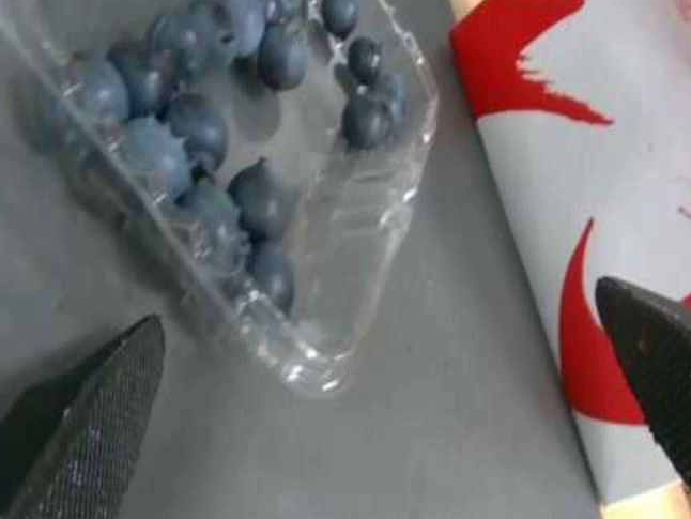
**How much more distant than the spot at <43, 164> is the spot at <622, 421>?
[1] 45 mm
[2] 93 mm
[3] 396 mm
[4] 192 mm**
[4] 192 mm

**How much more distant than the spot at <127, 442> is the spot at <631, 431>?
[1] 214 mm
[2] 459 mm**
[1] 214 mm

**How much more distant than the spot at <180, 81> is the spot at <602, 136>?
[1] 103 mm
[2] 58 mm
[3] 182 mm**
[3] 182 mm

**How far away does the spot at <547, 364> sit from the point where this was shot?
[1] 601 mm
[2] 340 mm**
[2] 340 mm

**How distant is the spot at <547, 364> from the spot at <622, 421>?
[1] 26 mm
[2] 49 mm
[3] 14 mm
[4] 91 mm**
[2] 49 mm

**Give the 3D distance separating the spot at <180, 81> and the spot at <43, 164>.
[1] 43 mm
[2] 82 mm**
[1] 43 mm

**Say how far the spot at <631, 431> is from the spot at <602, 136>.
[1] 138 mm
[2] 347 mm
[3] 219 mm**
[1] 138 mm

